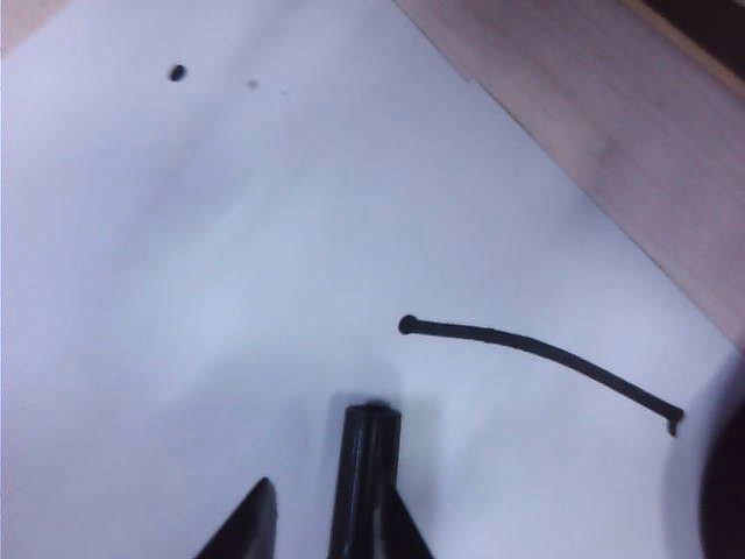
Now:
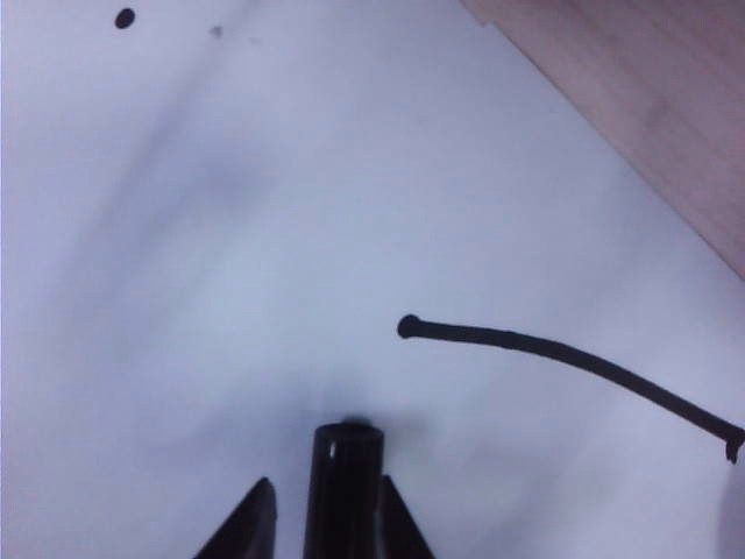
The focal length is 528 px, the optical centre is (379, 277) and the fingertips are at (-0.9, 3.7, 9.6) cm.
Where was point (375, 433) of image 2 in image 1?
[394, 413]
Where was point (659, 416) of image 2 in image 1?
[613, 399]
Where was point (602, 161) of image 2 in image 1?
[562, 188]
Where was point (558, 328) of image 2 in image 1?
[529, 325]
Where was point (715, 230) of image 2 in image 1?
[655, 246]
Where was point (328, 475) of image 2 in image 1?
[355, 455]
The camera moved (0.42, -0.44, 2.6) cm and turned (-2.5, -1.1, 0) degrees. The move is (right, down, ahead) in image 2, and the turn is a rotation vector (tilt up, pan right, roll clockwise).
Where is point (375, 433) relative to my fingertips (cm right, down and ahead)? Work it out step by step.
In image 1: (394, 413)
Lens distortion: small
Without the rotation = (394, 413) rotated by (2.5, 1.1, 0) degrees = (404, 389)
Disparity in y = 389 − 433 = -44 px
Pixels from centre = 389 − 277 = 112 px
Depth = (focal length × move down − pixels from centre × move ahead) / disparity = (528 × (-0.44) − 112 × 2.6) / (-44) = (-232.32 − 291.2) / (-44) = -523.52 / (-44) = 11.9 cm
Right of the camera = (x − centre x) × depth / focal length = (375 − 379) × 11.9 / 528 = -0.1 cm
Down from the camera = (y − centre y) × depth / focal length = (433 − 277) × 11.9 / 528 = 3.5 cm
Offset = (right, down, depth) − fingertips = (-0.1, 3.5, 11.9) − (-0.9, 3.7, 9.6) = (0.8, -0.2, 2.3) cm
Between the fingers? no
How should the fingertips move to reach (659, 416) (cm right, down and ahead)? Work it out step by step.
In image 1: (613, 399)
Lens distortion: small
Without the rotation = (613, 399) rotated by (2.5, 1.1, 0) degrees = (623, 376)
Disparity in y = 376 − 416 = -40 px
Pixels from centre = 376 − 277 = 99 px
Depth = (focal length × move down − pixels from centre × move ahead) / disparity = (528 × (-0.44) − 99 × 2.6) / (-40) = (-232.32 − 257.4) / (-40) = -489.72 / (-40) = 12.2 cm
Right of the camera = (x − centre x) × depth / focal length = (659 − 379) × 12.2 / 528 = 6.5 cm
Down from the camera = (y − centre y) × depth / focal length = (416 − 277) × 12.2 / 528 = 3.2 cm
Offset = (right, down, depth) − fingertips = (6.5, 3.2, 12.2) − (-0.9, 3.7, 9.6) = (7.4, -0.5, 2.6) cm
Between the fingers? no
